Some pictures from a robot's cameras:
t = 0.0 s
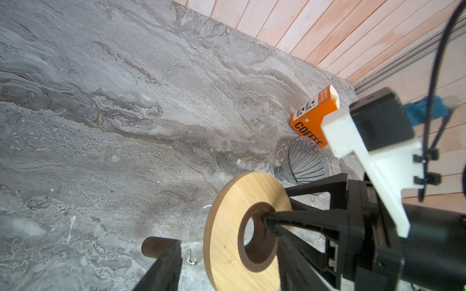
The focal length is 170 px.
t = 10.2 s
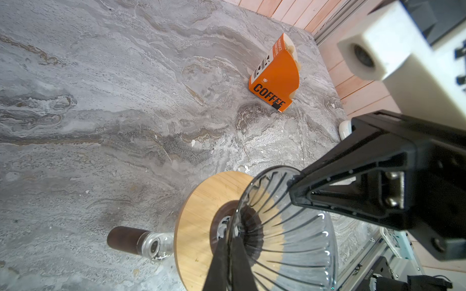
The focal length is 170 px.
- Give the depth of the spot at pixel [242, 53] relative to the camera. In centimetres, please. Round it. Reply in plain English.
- The distance from the camera to the spot at pixel [242, 53] is 46 cm.
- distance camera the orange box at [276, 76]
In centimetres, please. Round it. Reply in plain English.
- Looking through the camera, the orange box at [276, 76] is about 38 cm away.
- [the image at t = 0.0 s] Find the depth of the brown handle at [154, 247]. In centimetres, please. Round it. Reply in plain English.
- Relative to the camera, the brown handle at [154, 247] sits at a depth of 19 cm.
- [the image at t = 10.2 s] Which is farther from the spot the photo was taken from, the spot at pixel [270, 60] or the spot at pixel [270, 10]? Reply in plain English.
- Of the spot at pixel [270, 60] and the spot at pixel [270, 10], the one farther from the camera is the spot at pixel [270, 10].
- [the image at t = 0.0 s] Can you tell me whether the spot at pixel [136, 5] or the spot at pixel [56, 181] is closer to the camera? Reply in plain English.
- Of the spot at pixel [136, 5] and the spot at pixel [56, 181], the shallower in depth is the spot at pixel [56, 181].
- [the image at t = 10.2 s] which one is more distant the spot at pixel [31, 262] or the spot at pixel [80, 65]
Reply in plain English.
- Checking the spot at pixel [31, 262] against the spot at pixel [80, 65], the farther from the camera turns out to be the spot at pixel [80, 65].
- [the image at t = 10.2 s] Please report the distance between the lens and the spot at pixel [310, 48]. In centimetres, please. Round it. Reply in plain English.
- The spot at pixel [310, 48] has a depth from the camera of 67 cm.
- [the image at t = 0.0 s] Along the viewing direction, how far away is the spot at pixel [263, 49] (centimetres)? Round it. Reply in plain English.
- The picture puts the spot at pixel [263, 49] at a depth of 54 cm.
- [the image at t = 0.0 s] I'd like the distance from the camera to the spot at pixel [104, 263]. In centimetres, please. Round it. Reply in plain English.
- The spot at pixel [104, 263] has a depth from the camera of 21 cm.
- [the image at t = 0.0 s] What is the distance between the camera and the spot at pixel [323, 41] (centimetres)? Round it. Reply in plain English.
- The camera is separated from the spot at pixel [323, 41] by 58 cm.
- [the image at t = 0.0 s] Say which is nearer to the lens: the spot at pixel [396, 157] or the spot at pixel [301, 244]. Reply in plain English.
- From the camera's viewpoint, the closer of the spot at pixel [396, 157] and the spot at pixel [301, 244] is the spot at pixel [396, 157].
